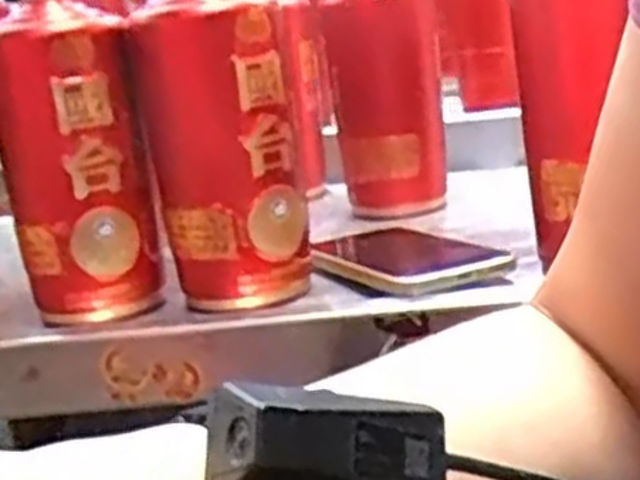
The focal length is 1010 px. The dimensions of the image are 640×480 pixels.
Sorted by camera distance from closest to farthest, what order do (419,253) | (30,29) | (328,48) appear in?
1. (30,29)
2. (419,253)
3. (328,48)

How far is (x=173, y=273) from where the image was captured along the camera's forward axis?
0.61 metres

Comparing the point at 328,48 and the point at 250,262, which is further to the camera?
the point at 328,48

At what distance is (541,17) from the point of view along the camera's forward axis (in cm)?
51.1

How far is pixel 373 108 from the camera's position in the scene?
757 mm

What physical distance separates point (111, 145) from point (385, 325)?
0.599ft

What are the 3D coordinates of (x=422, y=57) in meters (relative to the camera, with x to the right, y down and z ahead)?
(0.075, -0.134, 0.747)

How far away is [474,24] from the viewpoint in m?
1.02

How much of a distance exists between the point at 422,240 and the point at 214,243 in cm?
18.4

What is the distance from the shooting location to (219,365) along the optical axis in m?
0.53

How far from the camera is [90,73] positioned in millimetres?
562

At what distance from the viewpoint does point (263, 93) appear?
550 mm

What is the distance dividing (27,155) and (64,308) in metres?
0.09

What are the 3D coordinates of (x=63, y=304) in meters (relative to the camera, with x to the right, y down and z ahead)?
(-0.145, 0.037, 0.584)

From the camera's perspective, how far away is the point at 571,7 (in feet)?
1.64

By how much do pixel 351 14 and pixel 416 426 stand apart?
0.53 m

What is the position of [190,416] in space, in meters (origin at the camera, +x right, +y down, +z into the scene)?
(-0.040, 0.055, 0.316)

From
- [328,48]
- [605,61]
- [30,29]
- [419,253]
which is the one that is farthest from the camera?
[328,48]

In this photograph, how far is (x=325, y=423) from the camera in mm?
261

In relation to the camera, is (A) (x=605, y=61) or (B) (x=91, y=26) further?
(B) (x=91, y=26)

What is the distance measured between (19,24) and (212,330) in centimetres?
20.0

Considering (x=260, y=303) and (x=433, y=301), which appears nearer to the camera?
(x=433, y=301)

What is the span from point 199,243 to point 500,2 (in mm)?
558
